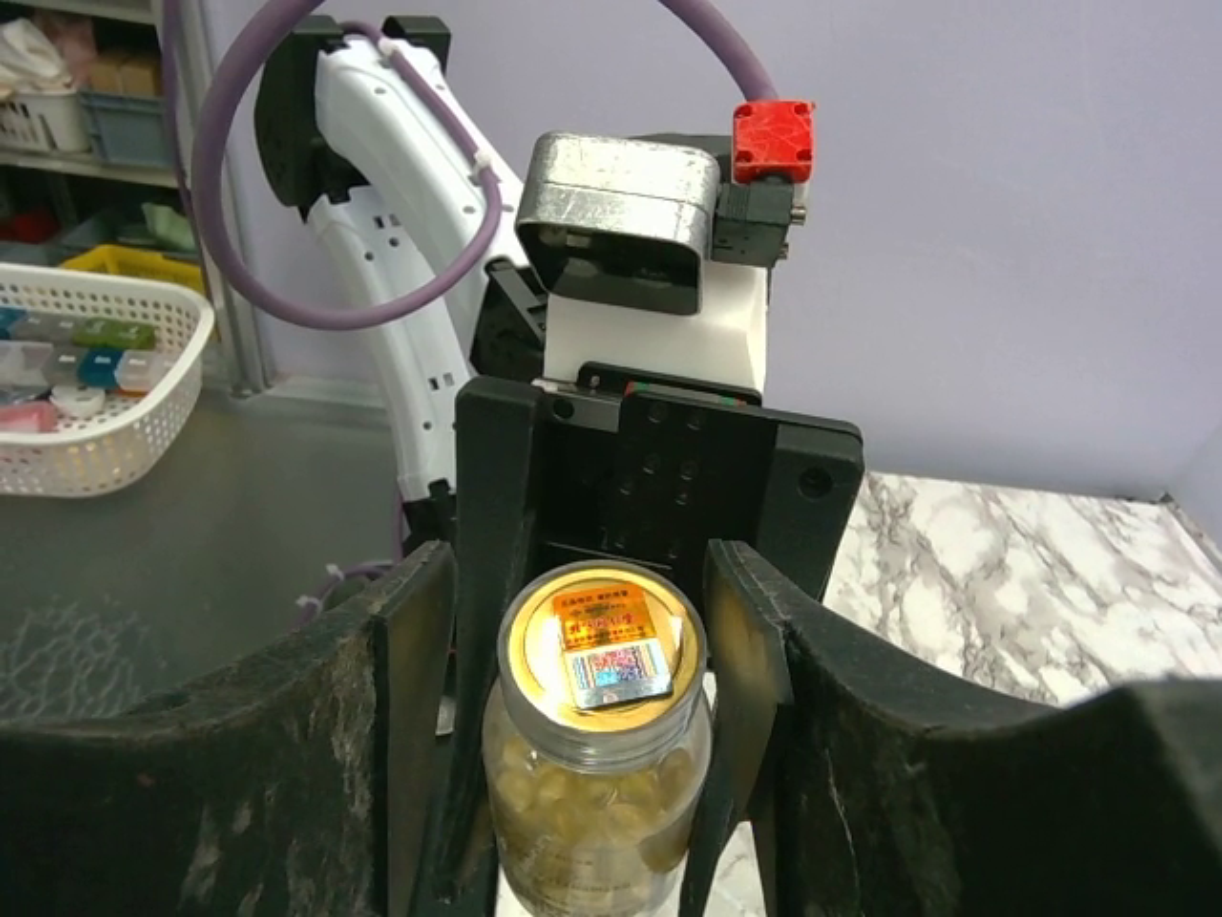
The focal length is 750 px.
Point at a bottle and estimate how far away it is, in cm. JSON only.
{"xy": [596, 715], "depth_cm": 13.1}
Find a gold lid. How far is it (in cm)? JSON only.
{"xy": [537, 650], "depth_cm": 14.0}
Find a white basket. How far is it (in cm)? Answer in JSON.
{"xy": [44, 123], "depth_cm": 182.5}
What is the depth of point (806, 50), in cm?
58.3
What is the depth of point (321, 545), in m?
0.61
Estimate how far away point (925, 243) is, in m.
0.69
